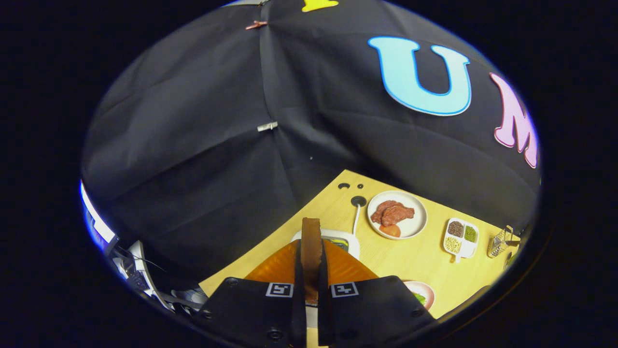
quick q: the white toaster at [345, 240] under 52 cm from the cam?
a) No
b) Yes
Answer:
b
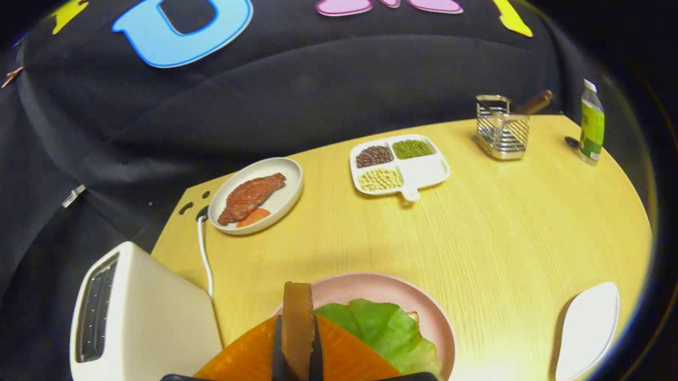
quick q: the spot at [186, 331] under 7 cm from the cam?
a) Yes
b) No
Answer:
b
